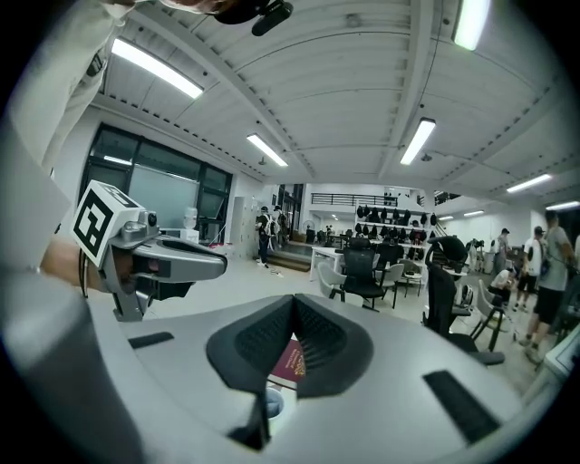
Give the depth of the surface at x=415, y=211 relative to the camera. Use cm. 256 centimeters
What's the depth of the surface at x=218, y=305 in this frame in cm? 157 centimeters
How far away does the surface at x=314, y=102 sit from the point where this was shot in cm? 148 centimeters
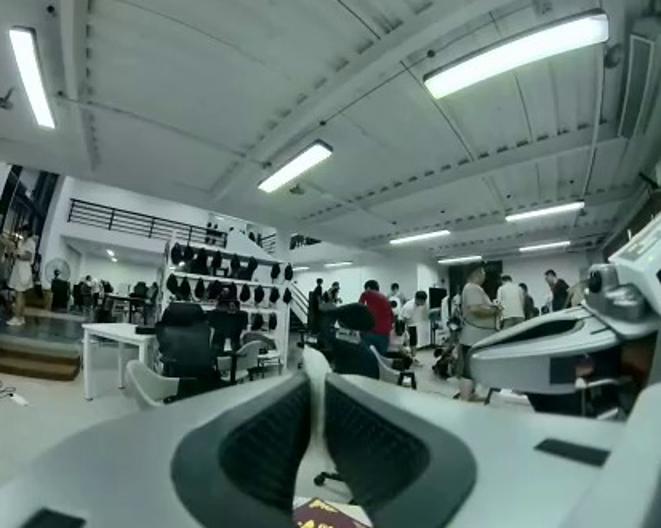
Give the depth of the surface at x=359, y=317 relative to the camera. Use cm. 105 centimeters
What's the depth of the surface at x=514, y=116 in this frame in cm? 178 centimeters
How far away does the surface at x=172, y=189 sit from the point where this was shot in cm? 327 centimeters
